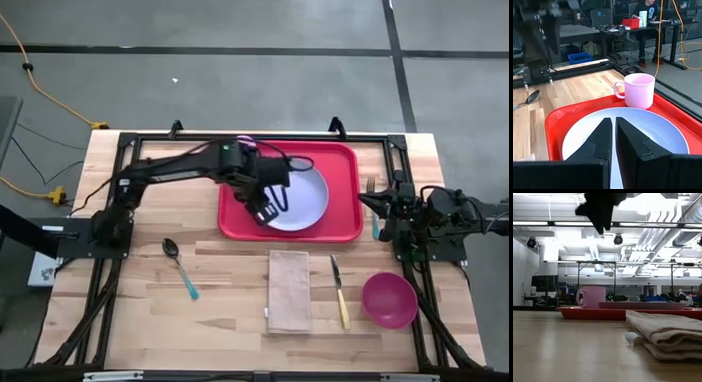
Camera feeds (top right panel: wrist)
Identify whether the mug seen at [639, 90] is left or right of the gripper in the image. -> right
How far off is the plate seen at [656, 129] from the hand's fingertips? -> 13.1 in
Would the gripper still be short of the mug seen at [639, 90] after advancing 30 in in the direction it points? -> nope
